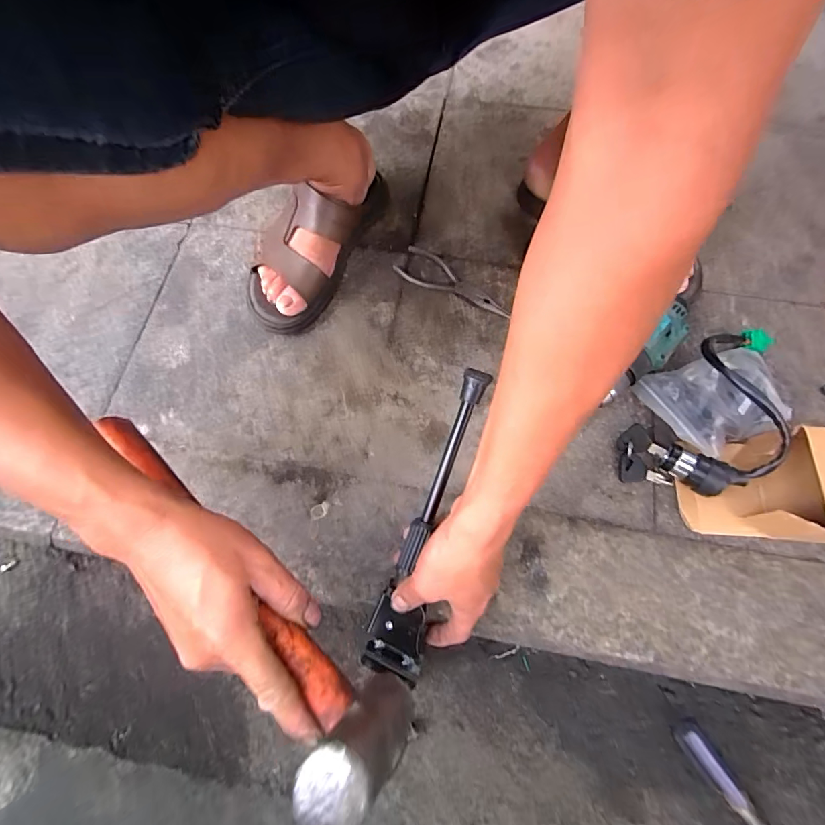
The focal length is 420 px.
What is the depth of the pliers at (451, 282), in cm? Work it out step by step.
Edges: (393, 266), (509, 317)
Physical span across the view ≈ 15.8 cm
Span in pixels = sqrt((509 - 393)^2 + (317 - 266)^2) = 127 px
Distance = focal length * physical span / span in pixels = 420 * 15.8 / 127 = 52.3 cm
